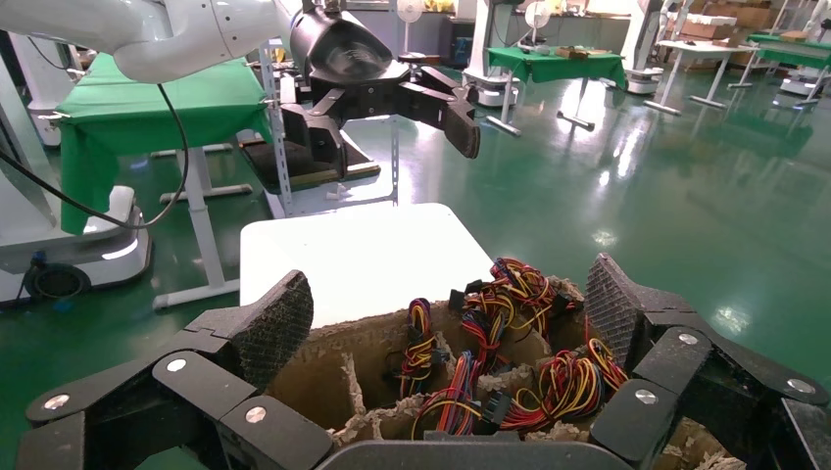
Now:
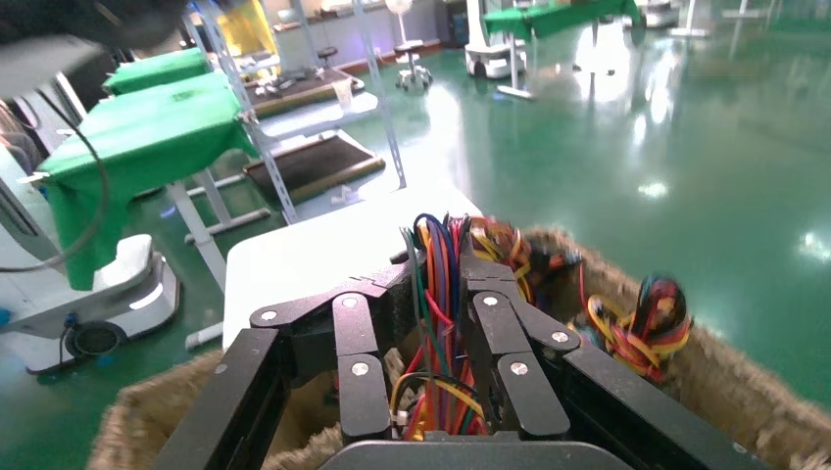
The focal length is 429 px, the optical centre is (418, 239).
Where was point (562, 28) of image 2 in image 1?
[558, 78]
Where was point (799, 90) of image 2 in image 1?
[741, 178]
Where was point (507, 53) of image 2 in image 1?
[502, 86]
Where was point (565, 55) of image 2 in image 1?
[552, 99]
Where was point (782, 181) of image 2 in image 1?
[714, 257]
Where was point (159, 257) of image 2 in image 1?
[137, 212]
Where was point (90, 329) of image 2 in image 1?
[55, 271]
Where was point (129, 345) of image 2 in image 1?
[91, 294]
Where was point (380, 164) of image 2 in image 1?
[375, 169]
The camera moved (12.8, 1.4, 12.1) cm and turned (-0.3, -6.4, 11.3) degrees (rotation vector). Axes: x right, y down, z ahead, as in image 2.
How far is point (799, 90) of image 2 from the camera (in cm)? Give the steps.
Same point in image 1: (741, 178)
Lens distortion: small
Corrected for the turn = (741, 178) rotated by (0.3, 6.4, -11.3) degrees = (802, 96)
Disparity in y = 96 - 90 = 6 px, too small to triangulate
Depth by eye ≈ 256.2 cm
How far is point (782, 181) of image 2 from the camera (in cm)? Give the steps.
Same point in image 1: (714, 257)
Lens distortion: small
Corrected for the turn = (714, 257) rotated by (0.3, 6.4, -11.3) degrees = (788, 188)
Disparity in y = 188 - 181 = 7 px, too small to triangulate
Depth by eye ≈ 187.7 cm
